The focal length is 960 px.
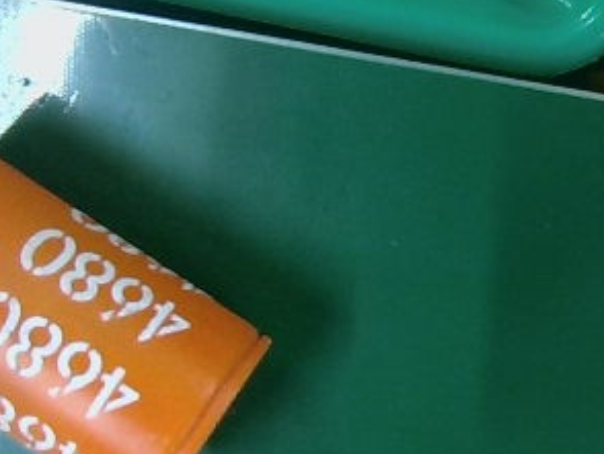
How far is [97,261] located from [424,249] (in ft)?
0.230

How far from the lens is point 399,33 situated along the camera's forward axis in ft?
0.832

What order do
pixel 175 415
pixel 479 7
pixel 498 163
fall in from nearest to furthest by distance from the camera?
pixel 175 415
pixel 498 163
pixel 479 7

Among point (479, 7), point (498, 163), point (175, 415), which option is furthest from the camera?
point (479, 7)

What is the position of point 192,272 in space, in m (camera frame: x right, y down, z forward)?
(-0.025, 0.010, 0.223)

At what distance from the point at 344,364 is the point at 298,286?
21 mm

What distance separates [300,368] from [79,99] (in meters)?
0.078

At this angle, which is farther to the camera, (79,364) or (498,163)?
(498,163)

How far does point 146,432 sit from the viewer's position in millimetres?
187

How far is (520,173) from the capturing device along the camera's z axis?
8.29 inches

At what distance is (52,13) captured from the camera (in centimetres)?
22.1

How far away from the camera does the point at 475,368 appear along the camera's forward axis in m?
0.217

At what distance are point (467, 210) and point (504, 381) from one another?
4.0 centimetres

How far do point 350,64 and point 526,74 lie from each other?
0.065 meters

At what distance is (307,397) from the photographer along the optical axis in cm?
22.3

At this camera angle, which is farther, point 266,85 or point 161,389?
point 266,85

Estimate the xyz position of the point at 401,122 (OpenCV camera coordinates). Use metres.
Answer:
(0.022, -0.023, 0.213)

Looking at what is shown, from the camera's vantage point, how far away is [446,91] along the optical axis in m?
0.211

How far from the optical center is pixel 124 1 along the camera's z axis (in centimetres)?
27.2

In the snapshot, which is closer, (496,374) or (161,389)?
(161,389)

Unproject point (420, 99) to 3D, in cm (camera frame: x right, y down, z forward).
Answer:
(2.6, -2.8, 21.2)

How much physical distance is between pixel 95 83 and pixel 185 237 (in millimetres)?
40

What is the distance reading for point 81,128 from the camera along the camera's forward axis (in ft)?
0.731
